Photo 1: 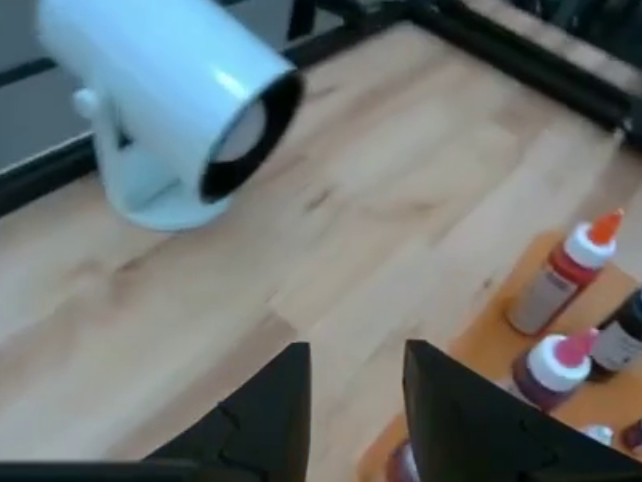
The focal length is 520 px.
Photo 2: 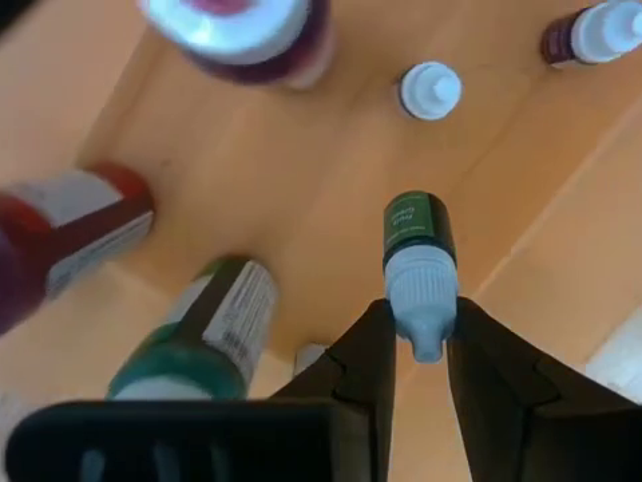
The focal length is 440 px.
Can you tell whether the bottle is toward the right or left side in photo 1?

Right.

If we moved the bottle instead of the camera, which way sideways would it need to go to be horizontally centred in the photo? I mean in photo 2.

Right.

